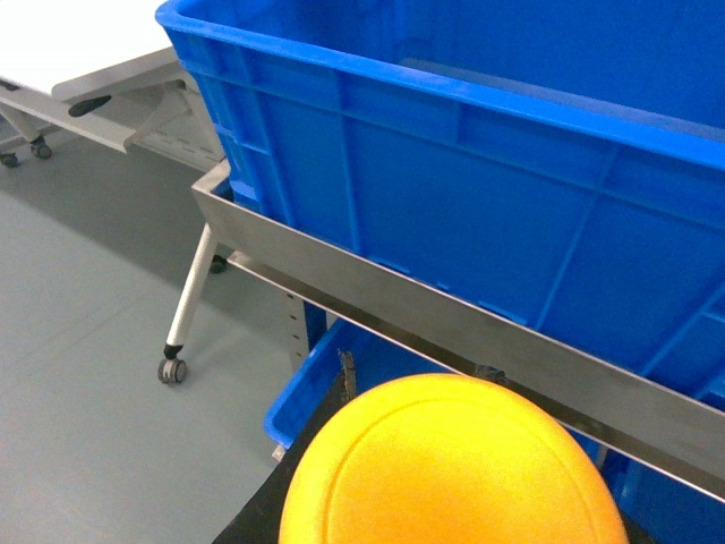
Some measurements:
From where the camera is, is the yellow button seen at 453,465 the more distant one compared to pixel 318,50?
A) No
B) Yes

A

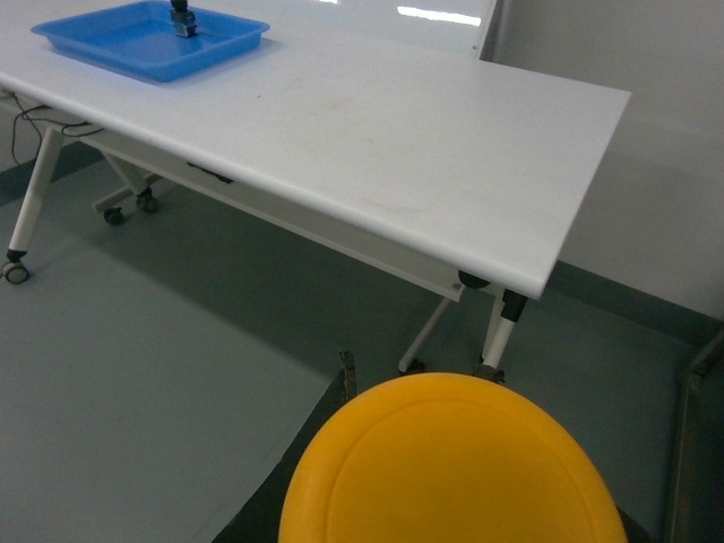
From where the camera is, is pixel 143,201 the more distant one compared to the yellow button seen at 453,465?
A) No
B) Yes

B

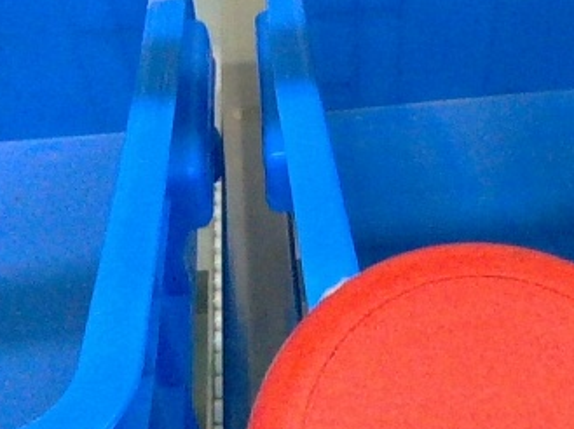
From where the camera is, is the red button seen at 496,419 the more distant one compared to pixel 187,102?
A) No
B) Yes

A

